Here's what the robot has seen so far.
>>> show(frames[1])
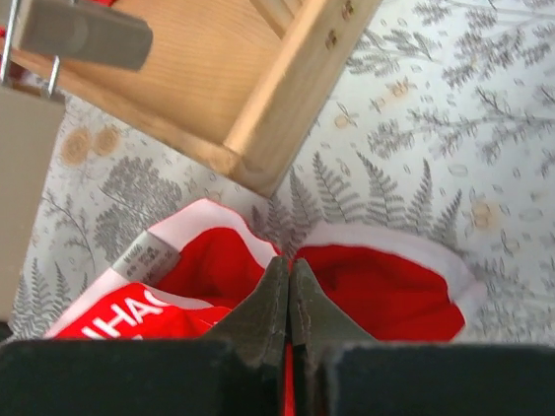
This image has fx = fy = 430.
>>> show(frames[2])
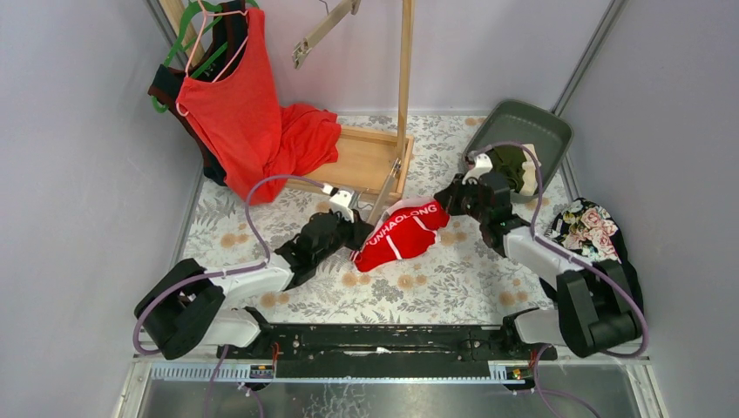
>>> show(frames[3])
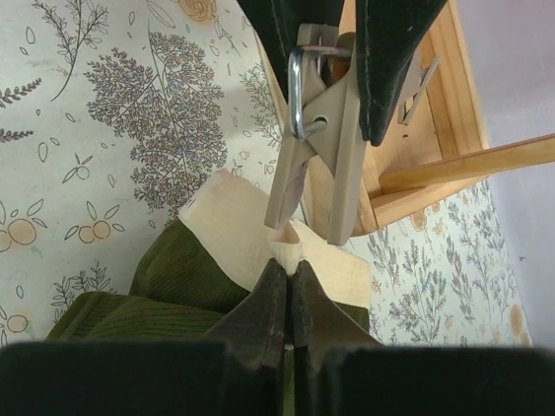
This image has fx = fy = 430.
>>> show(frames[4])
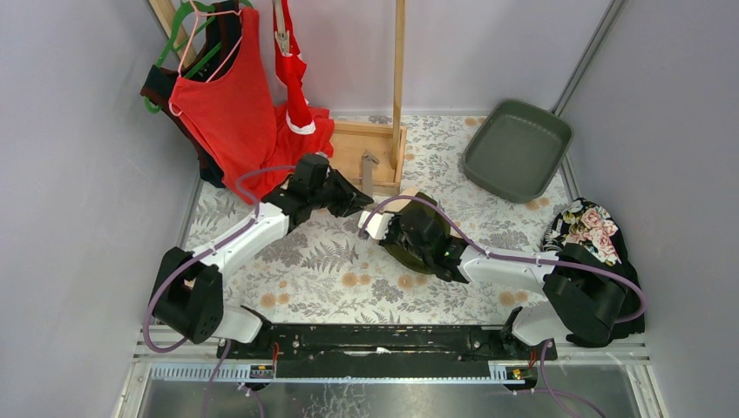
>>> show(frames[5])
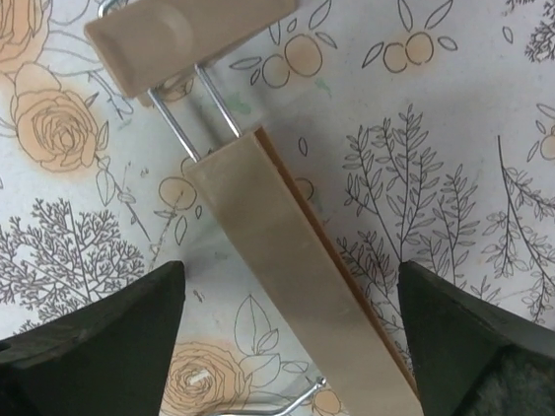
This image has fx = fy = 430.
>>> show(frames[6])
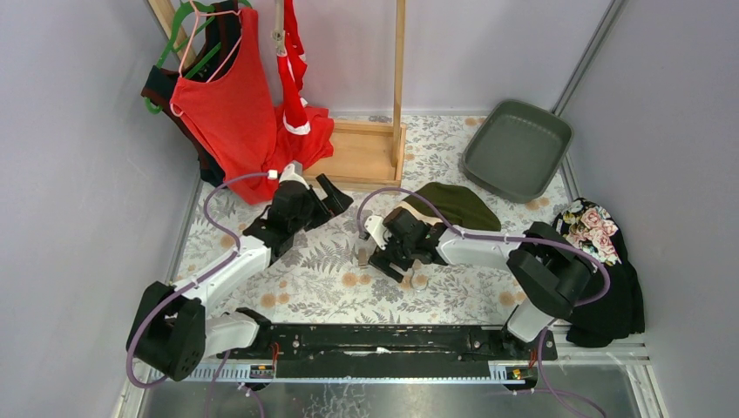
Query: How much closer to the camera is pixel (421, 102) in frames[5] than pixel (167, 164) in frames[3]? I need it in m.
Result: 0.12
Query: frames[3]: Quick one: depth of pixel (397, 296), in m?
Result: 0.39
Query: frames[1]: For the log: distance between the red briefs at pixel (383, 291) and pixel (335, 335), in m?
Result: 0.13
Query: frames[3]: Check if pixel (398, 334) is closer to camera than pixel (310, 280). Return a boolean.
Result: false
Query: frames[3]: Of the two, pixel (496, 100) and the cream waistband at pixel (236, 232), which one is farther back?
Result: pixel (496, 100)
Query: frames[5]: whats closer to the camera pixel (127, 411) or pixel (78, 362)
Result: pixel (78, 362)
